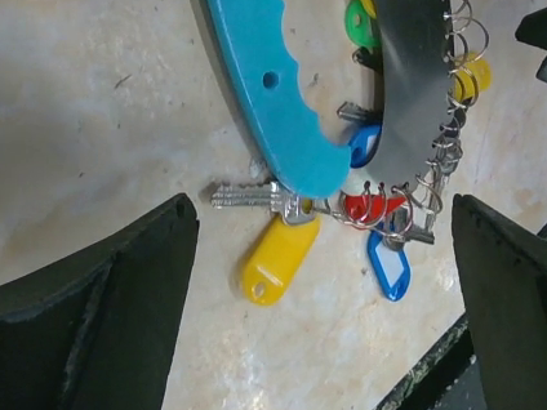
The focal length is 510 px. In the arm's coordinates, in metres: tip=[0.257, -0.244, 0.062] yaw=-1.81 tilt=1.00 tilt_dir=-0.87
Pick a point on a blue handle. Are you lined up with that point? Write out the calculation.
Blue handle: pixel (307, 163)
Spot straight below the gripper: (234, 183)
Offset right in the image ≈ 0.028 m
Offset up in the image ≈ 0.006 m
Image right, in the arm's axes = (cos(yaw), sin(yaw)) = (cos(-1.81), sin(-1.81)) = (-0.237, -0.972)
Image up, in the arm's axes = (-sin(yaw), cos(yaw)) = (0.972, -0.237)
Move = offset right · image right + offset up · image up = 0.028 · (-0.237, -0.972) + 0.006 · (0.972, -0.237) = (-0.001, -0.029) m
Target = tip + move = (0.257, -0.244) + (-0.001, -0.029) = (0.256, -0.273) m
Length of the move = √((-0.001)² + (-0.029)²) = 0.029 m
Lined up (within 0.02 m)? 0.029 ≥ 0.02, so no
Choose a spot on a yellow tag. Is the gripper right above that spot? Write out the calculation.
Yellow tag: pixel (284, 245)
Spot straight below the gripper: (234, 183)
Offset right in the image ≈ 0.021 m
Offset up in the image ≈ -0.028 m
Image right, in the arm's axes = (cos(yaw), sin(yaw)) = (cos(-1.81), sin(-1.81)) = (-0.237, -0.972)
Image up, in the arm's axes = (-sin(yaw), cos(yaw)) = (0.972, -0.237)
Move = offset right · image right + offset up · image up = 0.021 · (-0.237, -0.972) + (-0.028) · (0.972, -0.237) = (-0.032, -0.014) m
Target = tip + move = (0.257, -0.244) + (-0.032, -0.014) = (0.225, -0.258) m
Length of the move = √((-0.032)² + (-0.014)²) = 0.035 m
Lined up (within 0.02 m)? 0.035 ≥ 0.02, so no
